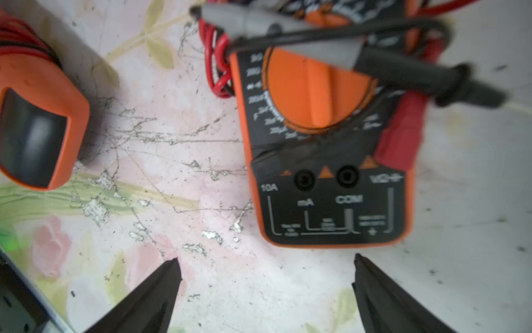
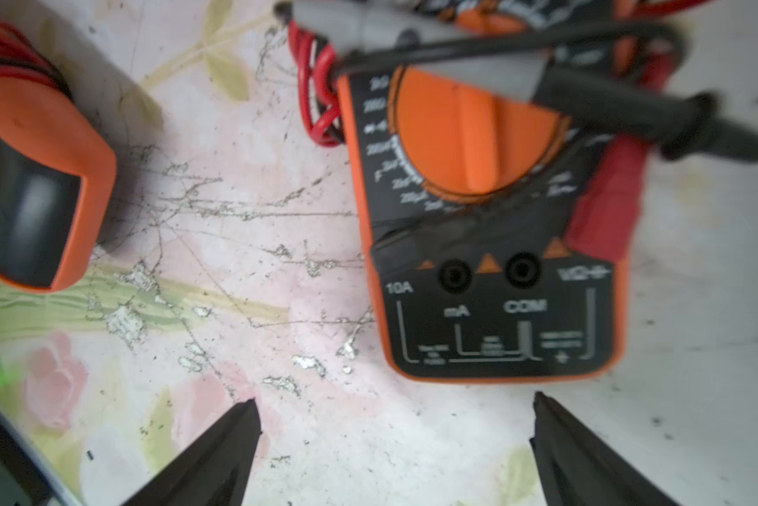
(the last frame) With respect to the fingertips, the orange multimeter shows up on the left side of the frame.
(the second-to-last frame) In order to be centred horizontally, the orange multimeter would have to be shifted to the right.
